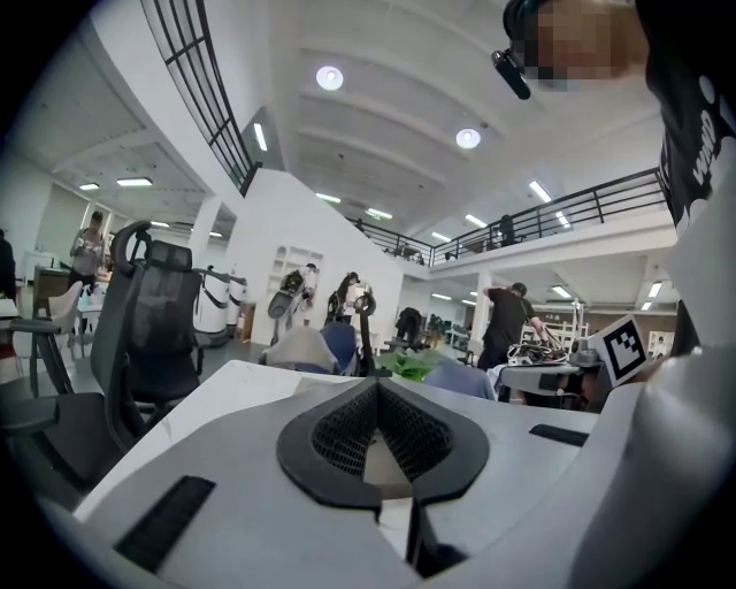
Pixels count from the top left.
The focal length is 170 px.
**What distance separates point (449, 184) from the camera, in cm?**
Roughly 520.2 cm from the viewpoint.

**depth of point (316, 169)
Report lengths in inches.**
Maybe 224.2 in.

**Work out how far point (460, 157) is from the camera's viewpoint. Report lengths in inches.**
Estimated at 159.6 in.

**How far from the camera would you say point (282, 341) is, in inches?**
It's roughly 44.4 in from the lens.

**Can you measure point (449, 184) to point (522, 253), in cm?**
387.6 cm

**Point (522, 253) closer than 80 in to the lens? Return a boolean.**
False

